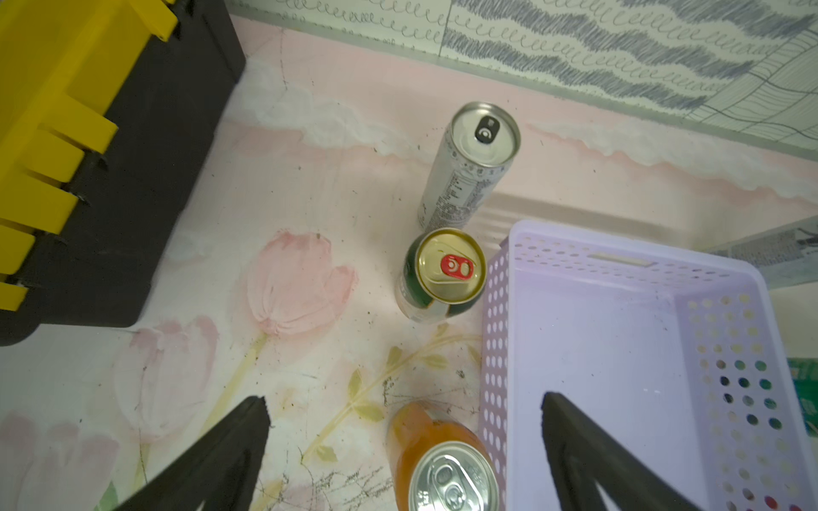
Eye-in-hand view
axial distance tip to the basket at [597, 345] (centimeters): 18
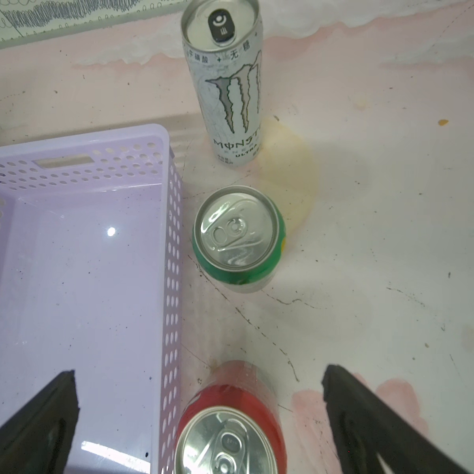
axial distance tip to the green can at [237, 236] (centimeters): 9
